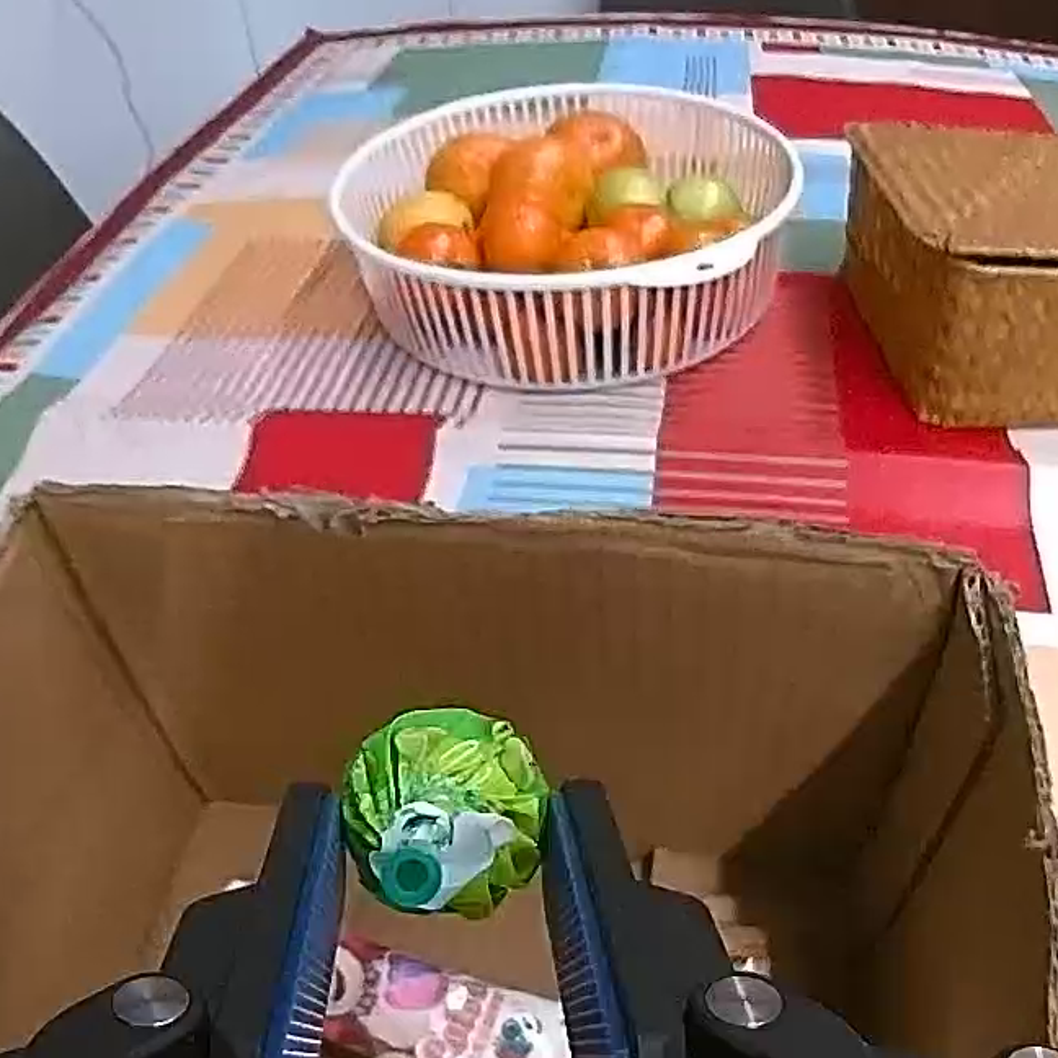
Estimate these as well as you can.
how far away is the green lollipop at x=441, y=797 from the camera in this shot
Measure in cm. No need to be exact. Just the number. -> 11
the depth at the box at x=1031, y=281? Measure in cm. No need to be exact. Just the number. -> 38
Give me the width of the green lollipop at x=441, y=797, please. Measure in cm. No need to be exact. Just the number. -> 2
